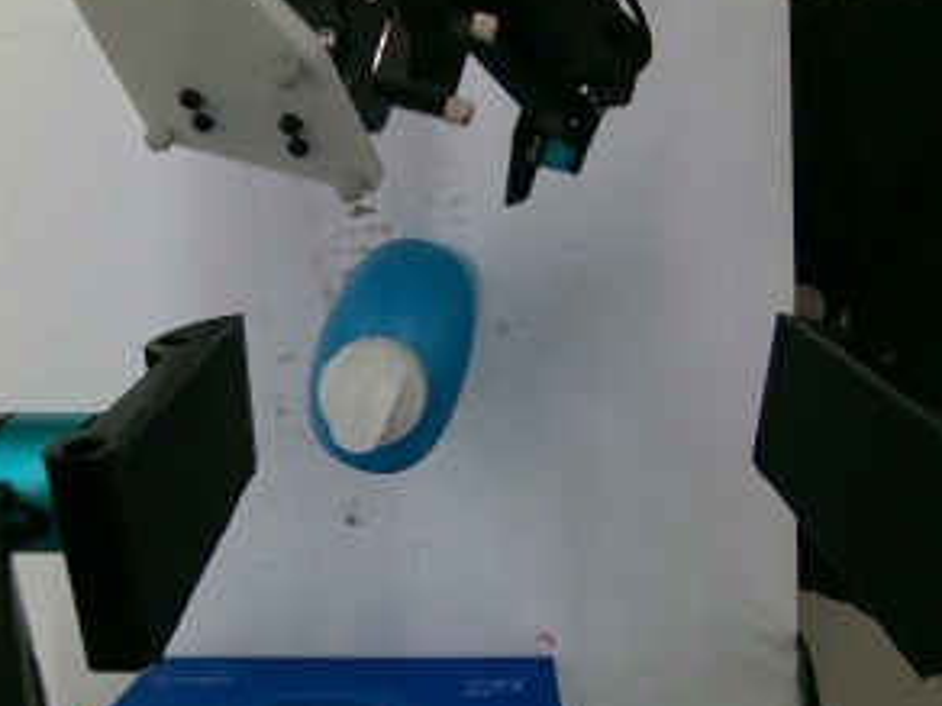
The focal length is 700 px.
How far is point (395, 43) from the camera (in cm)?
14.7
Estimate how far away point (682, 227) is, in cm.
39.0
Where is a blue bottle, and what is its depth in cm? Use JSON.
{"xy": [395, 346], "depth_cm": 21.5}
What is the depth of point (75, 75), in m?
0.40
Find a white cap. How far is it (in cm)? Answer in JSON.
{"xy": [372, 388], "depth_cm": 20.8}
